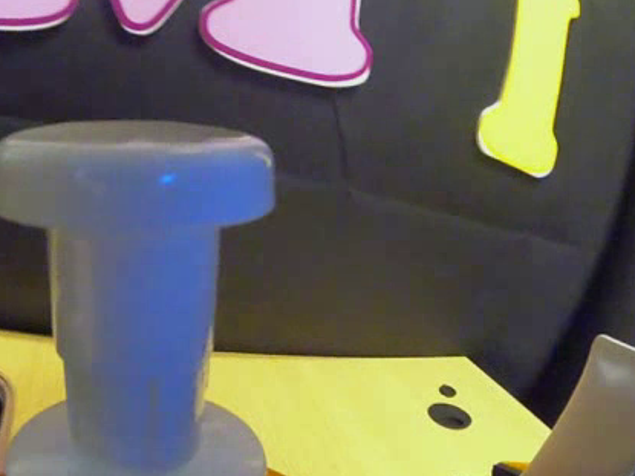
At what distance from the camera does the spot at <381, 34> appear? Report lengths in millimeters. Number only.
Answer: 405
Depth reading at the spot at <158, 115>? Report lengths in millimeters. Number only.
Answer: 354
Order the spot at <65, 234> and the spot at <257, 294> by distance to the camera: which is closest?
Answer: spot at <65, 234>
